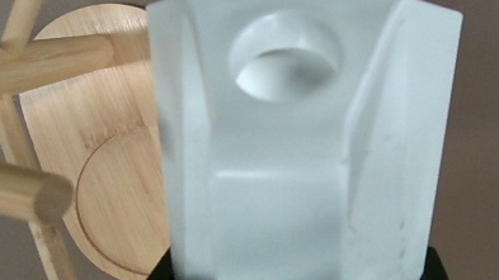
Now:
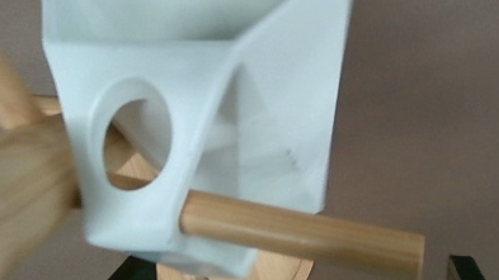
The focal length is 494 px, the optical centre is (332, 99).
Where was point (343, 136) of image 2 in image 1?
hidden
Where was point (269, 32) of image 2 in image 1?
moved
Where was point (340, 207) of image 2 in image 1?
hidden
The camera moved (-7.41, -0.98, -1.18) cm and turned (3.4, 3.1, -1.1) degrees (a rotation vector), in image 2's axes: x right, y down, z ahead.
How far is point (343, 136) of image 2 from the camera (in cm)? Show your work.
Match in image 1: hidden, so can't triangulate
Estimated depth ≈ 38.6 cm
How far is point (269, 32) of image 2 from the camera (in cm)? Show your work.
Match in image 1: it moved, so can't triangulate
Estimated depth ≈ 11.9 cm
